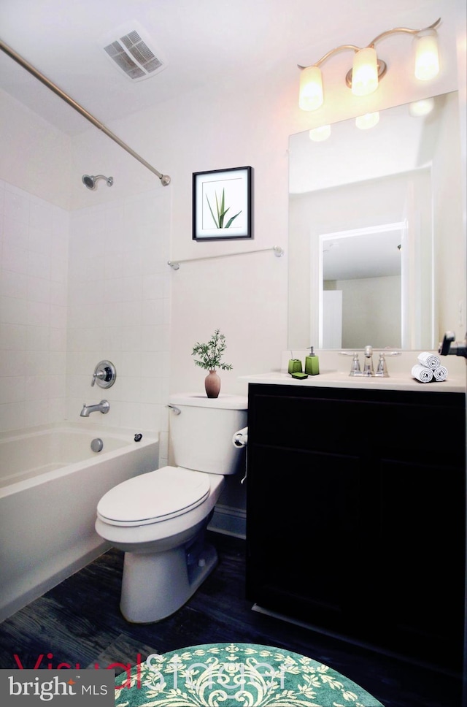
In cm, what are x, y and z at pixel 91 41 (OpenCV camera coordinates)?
(-70, -154, 167)

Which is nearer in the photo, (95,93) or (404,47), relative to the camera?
(404,47)

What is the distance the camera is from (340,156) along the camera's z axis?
158cm

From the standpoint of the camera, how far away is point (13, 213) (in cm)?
205

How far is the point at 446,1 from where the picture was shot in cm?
140

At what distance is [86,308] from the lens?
2.33m

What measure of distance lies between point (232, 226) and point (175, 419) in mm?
1066

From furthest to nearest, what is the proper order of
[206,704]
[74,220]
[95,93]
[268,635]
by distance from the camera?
1. [74,220]
2. [95,93]
3. [268,635]
4. [206,704]

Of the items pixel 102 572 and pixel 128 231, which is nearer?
pixel 102 572

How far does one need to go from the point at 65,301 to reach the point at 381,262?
2.08m

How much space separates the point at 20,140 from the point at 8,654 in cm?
258

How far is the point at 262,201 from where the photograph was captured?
5.80 feet

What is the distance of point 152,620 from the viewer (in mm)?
1191

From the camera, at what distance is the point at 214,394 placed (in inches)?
64.1

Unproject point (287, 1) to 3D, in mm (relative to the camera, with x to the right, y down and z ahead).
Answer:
(230, -1507, 1441)

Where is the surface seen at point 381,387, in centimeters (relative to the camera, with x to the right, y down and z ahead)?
(45, 10, 103)

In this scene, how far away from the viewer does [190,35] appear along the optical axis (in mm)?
1601

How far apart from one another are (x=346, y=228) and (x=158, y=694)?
5.91 feet

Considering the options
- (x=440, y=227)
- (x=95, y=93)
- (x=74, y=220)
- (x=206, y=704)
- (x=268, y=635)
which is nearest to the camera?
(x=206, y=704)

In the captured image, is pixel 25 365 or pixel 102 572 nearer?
pixel 102 572

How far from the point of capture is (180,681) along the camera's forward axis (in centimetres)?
94

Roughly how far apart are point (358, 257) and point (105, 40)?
162cm

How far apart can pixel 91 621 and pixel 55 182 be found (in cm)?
252
